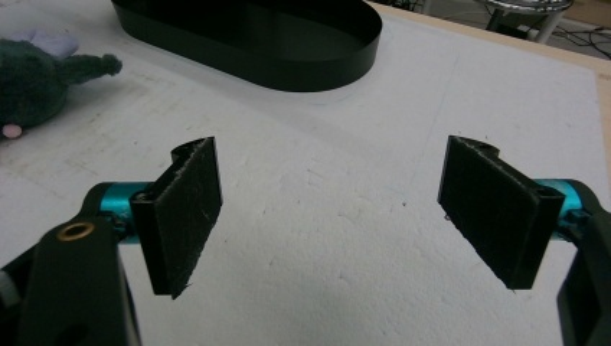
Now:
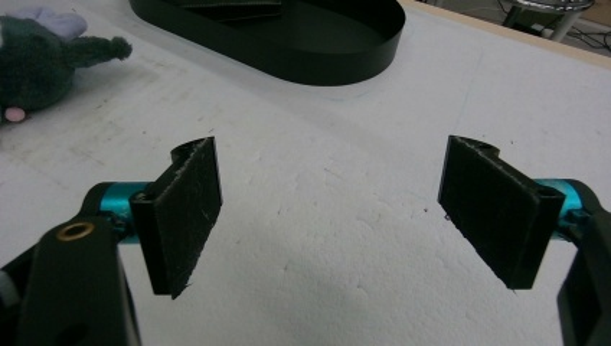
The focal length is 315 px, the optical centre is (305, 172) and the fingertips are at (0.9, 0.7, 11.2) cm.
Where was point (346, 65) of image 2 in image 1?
[328, 71]
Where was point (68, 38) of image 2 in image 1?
[61, 57]
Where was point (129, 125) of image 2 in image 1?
[121, 137]
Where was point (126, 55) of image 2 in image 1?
[116, 71]
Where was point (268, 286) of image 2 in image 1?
[255, 280]
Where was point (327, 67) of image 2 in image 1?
[309, 73]
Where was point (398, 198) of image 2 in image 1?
[377, 194]
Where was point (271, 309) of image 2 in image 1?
[257, 301]
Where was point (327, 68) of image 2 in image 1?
[309, 75]
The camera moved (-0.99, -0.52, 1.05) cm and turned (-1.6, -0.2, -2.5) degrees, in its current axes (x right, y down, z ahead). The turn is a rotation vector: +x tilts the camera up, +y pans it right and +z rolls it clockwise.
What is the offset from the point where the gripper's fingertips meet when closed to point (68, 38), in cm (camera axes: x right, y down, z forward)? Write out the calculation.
Same point in image 1: (61, 57)
Lens distortion: small
Without the rotation = (61, 57) rotated by (1.6, 0.2, 2.5) degrees = (66, 37)
Disparity in x = 66 - 68 = -2 px, too small to triangulate
Depth ≈ 21.0 cm
Right of the camera ≈ -16.0 cm
Down from the camera ≈ -9.1 cm
Offset = (right, down, depth) - fingertips = (-16.0, -9.1, 21.0) - (0.9, 0.7, 11.2) = (-16.9, -9.8, 9.8) cm
Between the fingers? no
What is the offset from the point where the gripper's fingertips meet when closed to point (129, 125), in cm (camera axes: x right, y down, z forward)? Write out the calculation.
Same point in image 1: (121, 137)
Lens distortion: small
Without the rotation = (121, 137) rotated by (1.6, 0.2, 2.5) degrees = (124, 120)
Disparity in x = 124 - 129 = -5 px, too small to triangulate
Depth ≈ 21.4 cm
Right of the camera = (x - centre x) * depth / focal length = (129 - 305) * 21.4 / 315 = -12.0 cm
Down from the camera = (y - centre y) * depth / focal length = (125 - 172) * 21.4 / 315 = -3.2 cm
Offset = (right, down, depth) - fingertips = (-12.0, -3.2, 21.4) - (0.9, 0.7, 11.2) = (-12.9, -3.9, 10.2) cm
Between the fingers? no
